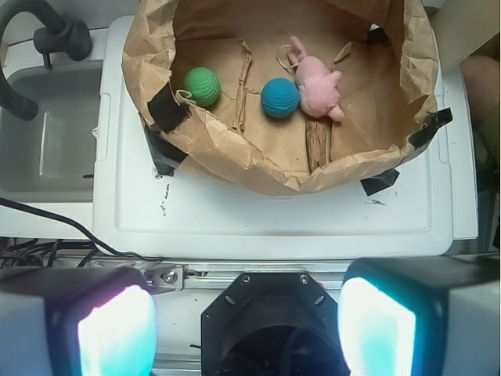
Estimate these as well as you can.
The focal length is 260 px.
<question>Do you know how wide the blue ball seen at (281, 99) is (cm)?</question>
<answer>~4.1cm</answer>
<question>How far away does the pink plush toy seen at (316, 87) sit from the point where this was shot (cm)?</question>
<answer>~26.2cm</answer>
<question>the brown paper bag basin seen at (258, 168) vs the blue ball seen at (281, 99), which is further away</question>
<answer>the blue ball</answer>
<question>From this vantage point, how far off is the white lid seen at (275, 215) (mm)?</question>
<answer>~283mm</answer>
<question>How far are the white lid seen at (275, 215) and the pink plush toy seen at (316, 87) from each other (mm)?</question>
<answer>~141mm</answer>
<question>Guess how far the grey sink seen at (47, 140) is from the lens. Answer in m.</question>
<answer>~0.311m</answer>
